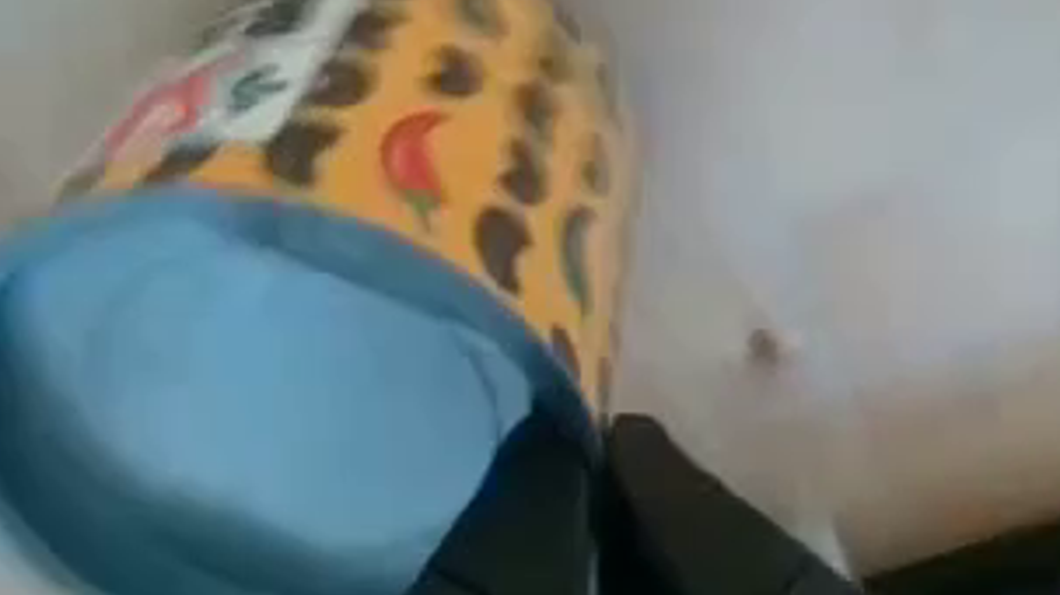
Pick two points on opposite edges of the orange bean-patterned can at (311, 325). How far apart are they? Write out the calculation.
True size ≈ 8.2 cm
Opposite edges: (68, 586), (582, 37)
Apparent size = √((582 − 68)² + (586 − 37)²) = 752 px
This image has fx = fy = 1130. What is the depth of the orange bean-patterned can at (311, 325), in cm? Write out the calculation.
Depth = focal length × true size ÷ apparent size = 1130 × 8.2 ÷ 752 = 12.3 cm
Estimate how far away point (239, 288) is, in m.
0.125
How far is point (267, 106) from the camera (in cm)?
10.0
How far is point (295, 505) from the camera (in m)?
0.129
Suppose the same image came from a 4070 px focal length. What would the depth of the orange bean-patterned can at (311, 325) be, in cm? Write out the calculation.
Depth = focal length × true size ÷ apparent size = 4070 × 8.2 ÷ 752 = 44.4 cm
